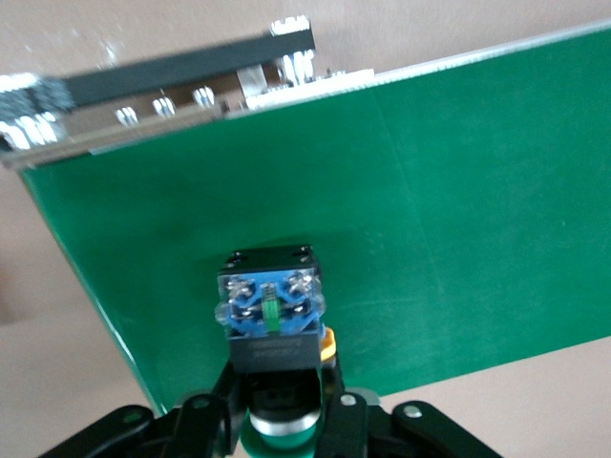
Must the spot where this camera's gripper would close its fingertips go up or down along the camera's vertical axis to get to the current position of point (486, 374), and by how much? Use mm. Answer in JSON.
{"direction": "down", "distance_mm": 50}

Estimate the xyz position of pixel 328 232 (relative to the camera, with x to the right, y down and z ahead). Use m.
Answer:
(0.008, 0.000, 0.151)

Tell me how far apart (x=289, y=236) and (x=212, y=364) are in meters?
0.074

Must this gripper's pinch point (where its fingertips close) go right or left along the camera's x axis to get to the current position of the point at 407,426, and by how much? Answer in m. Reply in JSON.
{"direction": "right", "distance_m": 0.038}

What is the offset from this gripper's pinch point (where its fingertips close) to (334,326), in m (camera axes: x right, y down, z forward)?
(0.022, -0.020, 0.004)

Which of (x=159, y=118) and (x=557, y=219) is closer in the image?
(x=159, y=118)

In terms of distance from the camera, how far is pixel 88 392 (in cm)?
25.4

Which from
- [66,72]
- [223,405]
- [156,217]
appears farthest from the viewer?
[66,72]

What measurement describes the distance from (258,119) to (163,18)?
9.1 cm

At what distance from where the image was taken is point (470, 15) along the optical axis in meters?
0.190

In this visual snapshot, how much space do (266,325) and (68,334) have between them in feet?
0.587

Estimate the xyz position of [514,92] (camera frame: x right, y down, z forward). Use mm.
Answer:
(77, -53, 137)

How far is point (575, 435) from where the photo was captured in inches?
13.10

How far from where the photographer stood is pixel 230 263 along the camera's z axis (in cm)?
13.4

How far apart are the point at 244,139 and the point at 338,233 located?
0.052m

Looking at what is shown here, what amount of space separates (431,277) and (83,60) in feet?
0.634

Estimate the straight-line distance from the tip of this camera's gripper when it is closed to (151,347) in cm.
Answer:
6.1

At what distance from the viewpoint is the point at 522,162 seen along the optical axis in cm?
14.7

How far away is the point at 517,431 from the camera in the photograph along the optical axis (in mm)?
322

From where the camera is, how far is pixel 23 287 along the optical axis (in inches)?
8.60

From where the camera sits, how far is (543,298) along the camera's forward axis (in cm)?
17.4

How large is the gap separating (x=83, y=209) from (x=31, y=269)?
0.113 meters

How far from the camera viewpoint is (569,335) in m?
0.184

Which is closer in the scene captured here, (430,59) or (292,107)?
(292,107)

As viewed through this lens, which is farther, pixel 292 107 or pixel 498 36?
pixel 498 36

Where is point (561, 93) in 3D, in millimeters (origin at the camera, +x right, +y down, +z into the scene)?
(96, -53, 139)

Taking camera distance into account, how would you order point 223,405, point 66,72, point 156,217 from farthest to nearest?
point 66,72 > point 156,217 > point 223,405
